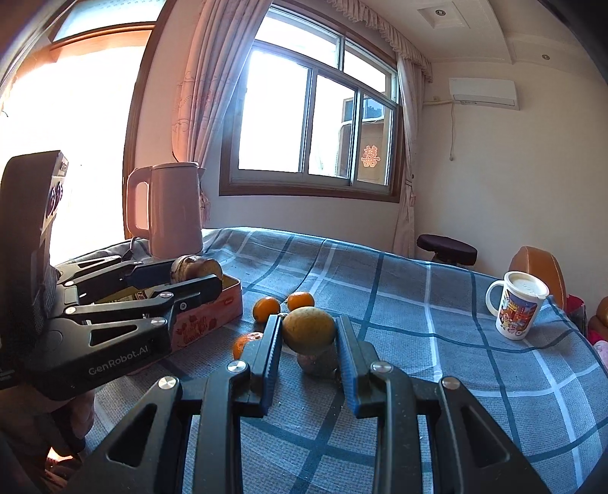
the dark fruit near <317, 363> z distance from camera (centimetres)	20.7
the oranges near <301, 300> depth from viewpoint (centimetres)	33.1
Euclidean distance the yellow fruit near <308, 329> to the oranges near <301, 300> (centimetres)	22.4
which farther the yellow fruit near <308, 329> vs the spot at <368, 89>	spot at <368, 89>
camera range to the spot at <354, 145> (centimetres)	177.5
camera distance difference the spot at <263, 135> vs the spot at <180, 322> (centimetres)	109.6
